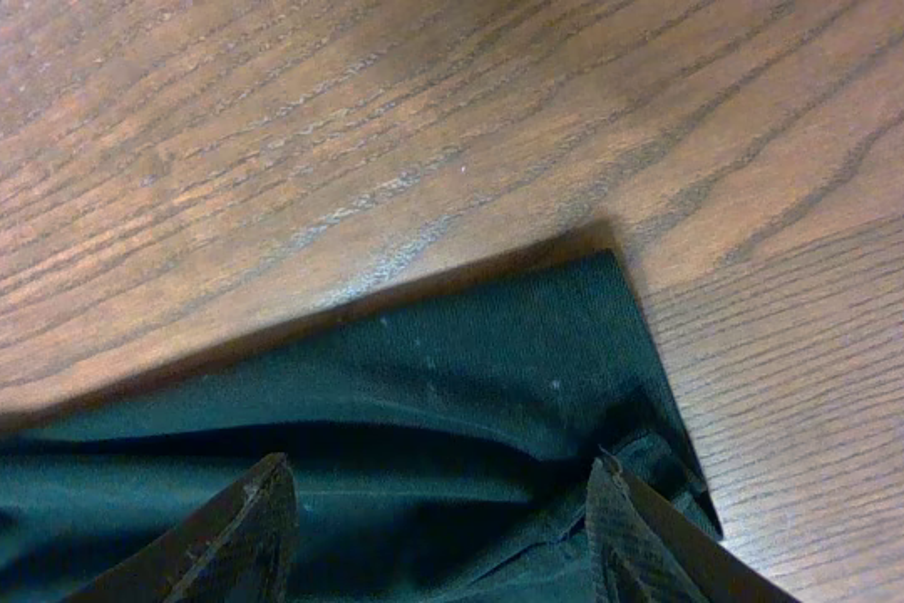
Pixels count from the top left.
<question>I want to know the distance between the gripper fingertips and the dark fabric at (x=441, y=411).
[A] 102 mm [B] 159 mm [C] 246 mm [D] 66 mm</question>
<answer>A</answer>
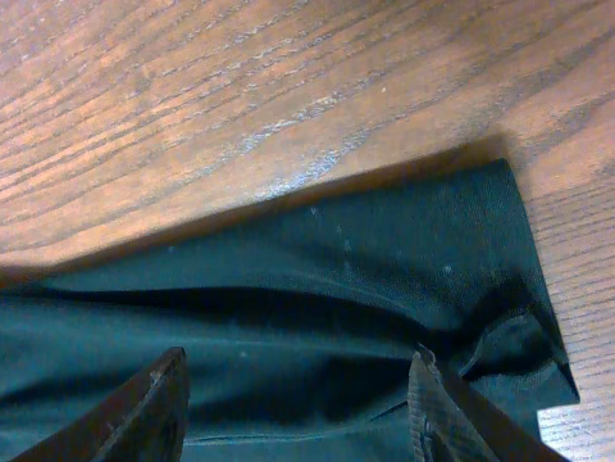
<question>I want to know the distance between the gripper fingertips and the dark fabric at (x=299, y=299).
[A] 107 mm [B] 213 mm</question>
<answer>A</answer>
